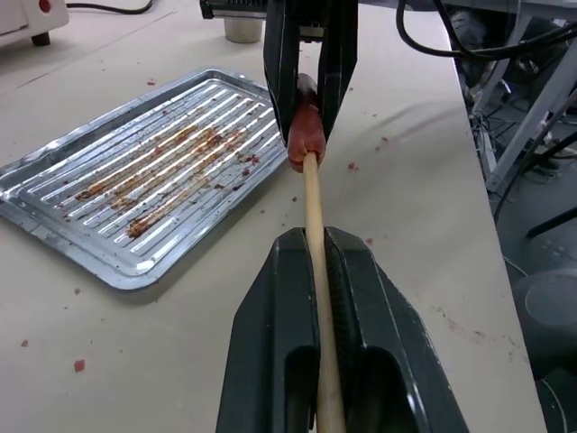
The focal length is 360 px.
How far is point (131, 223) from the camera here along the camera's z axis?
0.21 m

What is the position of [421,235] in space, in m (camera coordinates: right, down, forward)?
(0.087, 0.011, 0.230)

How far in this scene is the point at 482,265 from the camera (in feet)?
0.71

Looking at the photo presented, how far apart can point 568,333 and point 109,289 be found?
373 millimetres

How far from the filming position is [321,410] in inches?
2.55

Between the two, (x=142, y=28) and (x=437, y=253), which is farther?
(x=142, y=28)

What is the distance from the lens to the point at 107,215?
0.21 meters

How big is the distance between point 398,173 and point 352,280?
226 millimetres

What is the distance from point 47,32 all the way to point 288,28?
0.40 meters

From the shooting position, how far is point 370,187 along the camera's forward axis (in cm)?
26.3

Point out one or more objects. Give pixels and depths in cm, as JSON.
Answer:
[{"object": "matt beige table", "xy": [424, 180], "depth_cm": 27.4}, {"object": "wooden skewer", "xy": [313, 217], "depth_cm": 10.4}, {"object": "tray", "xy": [108, 238], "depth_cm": 20.2}]

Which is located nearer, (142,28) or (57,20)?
(57,20)

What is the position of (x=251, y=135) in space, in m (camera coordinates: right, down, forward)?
(-0.028, -0.067, 0.286)

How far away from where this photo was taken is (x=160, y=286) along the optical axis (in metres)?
0.19

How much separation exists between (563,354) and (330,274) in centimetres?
35.7

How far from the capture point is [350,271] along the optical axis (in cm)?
7.3

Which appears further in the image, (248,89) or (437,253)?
(248,89)

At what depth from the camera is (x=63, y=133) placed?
283mm
